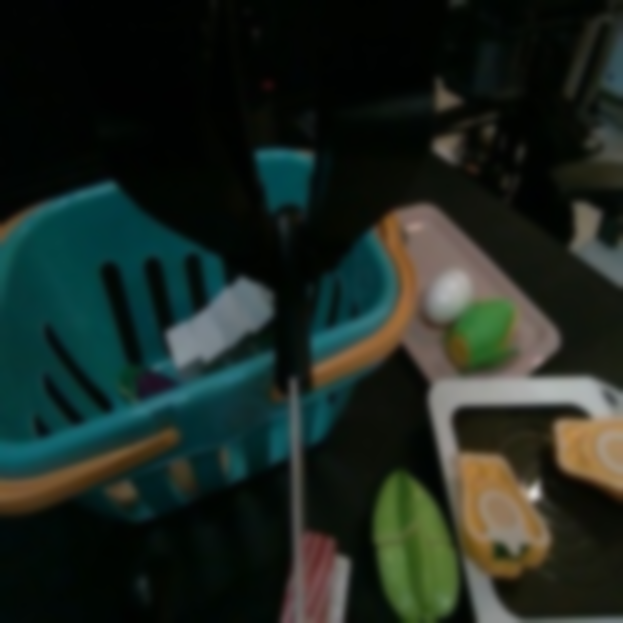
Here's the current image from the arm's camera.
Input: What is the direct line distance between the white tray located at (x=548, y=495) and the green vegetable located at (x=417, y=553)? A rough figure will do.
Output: 11 cm
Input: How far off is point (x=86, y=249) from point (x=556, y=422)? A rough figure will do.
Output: 37 cm
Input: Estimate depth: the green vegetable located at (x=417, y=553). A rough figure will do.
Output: 24 cm
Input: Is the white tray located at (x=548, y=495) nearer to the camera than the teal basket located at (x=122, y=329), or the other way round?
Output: the white tray
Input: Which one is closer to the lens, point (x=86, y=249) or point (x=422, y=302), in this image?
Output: point (x=86, y=249)
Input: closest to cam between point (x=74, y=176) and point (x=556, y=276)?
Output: point (x=556, y=276)
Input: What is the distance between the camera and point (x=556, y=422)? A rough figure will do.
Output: 28 cm
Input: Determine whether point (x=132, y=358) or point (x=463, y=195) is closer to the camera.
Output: point (x=132, y=358)
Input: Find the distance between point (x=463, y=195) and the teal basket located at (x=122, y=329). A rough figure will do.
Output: 46 cm
